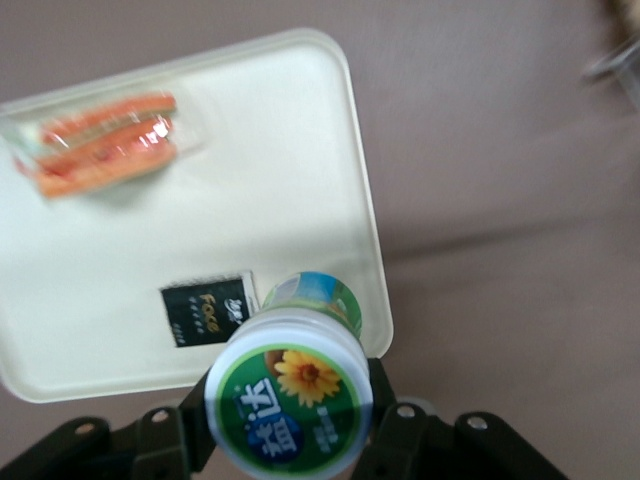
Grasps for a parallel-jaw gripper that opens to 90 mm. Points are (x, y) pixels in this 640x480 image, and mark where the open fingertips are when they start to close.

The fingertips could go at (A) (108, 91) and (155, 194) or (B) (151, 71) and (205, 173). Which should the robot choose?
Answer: A

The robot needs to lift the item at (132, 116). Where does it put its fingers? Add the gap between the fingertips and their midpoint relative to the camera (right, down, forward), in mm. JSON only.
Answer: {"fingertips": [[98, 105], [138, 192]], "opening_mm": 76, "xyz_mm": [-170, -75, 316]}

